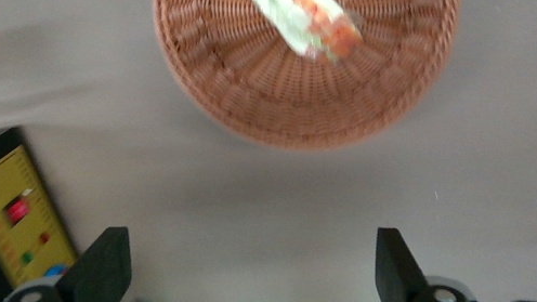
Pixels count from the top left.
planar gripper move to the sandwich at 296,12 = Right 2 cm, up 9 cm.
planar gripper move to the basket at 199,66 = Left 8 cm, up 4 cm.
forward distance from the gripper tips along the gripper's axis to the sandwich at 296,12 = 20 cm.
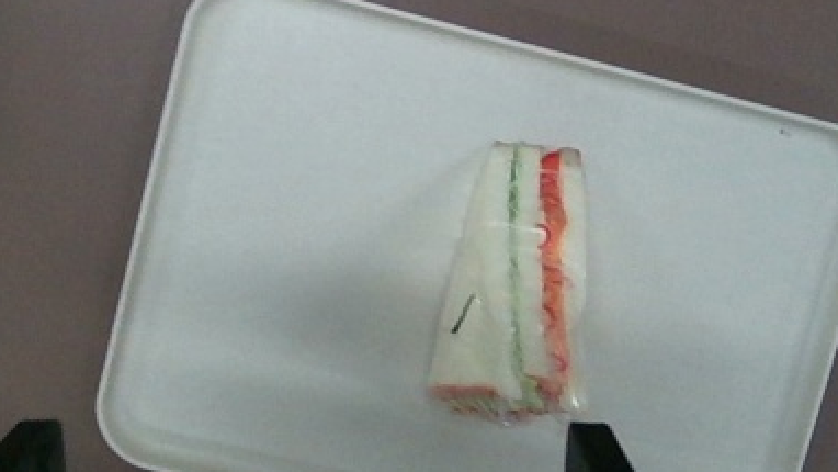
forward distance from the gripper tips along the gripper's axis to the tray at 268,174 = 29 cm.
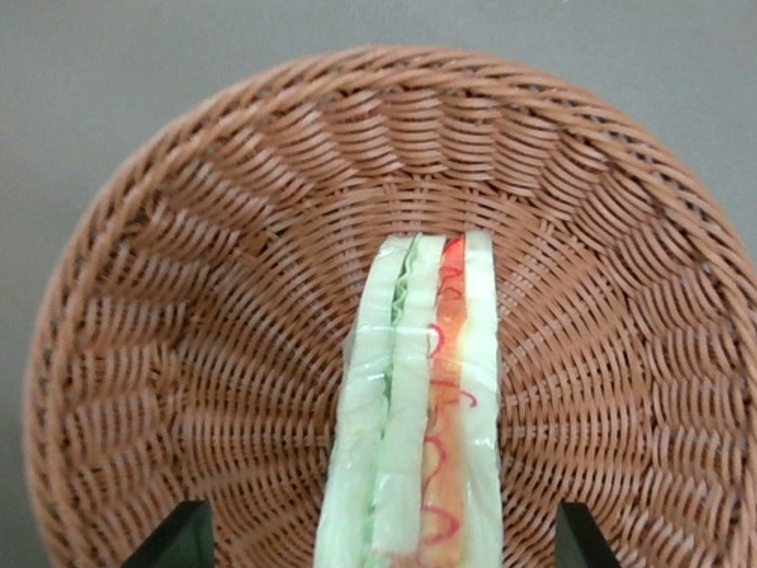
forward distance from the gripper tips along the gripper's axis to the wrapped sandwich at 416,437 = 1 cm.
